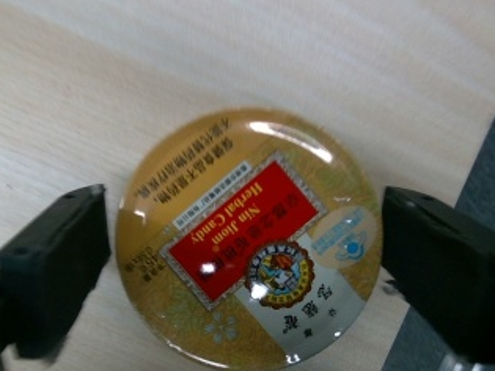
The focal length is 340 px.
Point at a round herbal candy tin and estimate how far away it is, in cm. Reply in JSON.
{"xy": [247, 252], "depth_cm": 7.7}
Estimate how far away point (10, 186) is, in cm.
11.0
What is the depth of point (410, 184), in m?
0.112
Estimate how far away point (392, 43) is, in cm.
11.0
